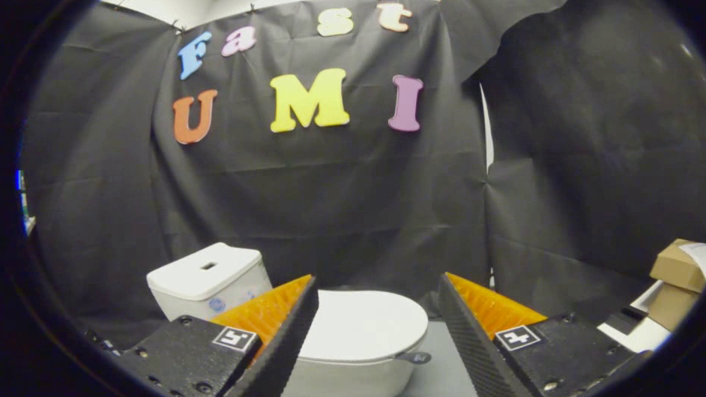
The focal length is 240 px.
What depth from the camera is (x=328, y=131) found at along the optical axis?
1.122m

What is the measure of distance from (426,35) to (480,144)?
0.744 metres

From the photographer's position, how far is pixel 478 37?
0.618 m

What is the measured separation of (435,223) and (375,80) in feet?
2.882

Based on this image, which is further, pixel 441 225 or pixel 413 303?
pixel 441 225

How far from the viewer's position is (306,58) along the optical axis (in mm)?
1045

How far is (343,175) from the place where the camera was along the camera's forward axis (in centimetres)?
116.3

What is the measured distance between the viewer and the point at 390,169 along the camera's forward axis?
1146 millimetres

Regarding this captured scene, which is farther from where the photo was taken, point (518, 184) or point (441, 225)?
point (441, 225)

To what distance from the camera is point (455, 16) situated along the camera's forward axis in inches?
28.18

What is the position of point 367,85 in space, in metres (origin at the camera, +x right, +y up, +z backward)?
(0.057, 0.638, -1.065)

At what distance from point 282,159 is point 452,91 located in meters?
0.911

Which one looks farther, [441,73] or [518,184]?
[441,73]

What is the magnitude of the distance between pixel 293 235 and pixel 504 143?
3.643ft

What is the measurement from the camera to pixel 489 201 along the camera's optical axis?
940mm

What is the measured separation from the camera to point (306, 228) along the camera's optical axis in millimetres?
1218

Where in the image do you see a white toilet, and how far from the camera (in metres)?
[354,362], 0.392 metres

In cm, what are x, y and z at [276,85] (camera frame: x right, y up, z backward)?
(-41.7, 66.3, -108.3)
